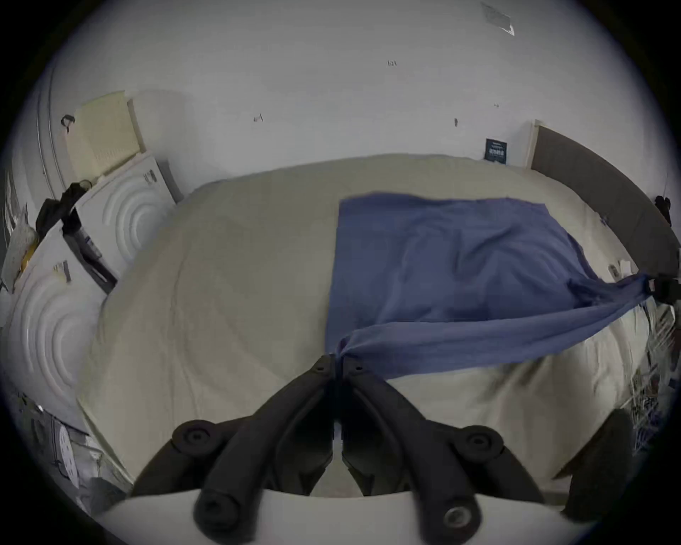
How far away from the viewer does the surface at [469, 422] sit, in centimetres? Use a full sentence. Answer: The distance from the camera to the surface at [469, 422] is 14.9 centimetres.
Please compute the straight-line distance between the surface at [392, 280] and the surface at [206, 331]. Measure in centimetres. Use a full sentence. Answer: The straight-line distance between the surface at [392, 280] and the surface at [206, 331] is 29.3 centimetres.
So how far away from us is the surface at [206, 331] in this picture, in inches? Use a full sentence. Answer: The distance between the lens and the surface at [206, 331] is 10.3 inches.
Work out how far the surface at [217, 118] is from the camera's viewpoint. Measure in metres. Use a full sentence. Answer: The distance between the lens and the surface at [217, 118] is 0.663 metres.
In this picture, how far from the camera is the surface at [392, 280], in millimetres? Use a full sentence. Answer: In this image, the depth of the surface at [392, 280] is roughly 277 millimetres.
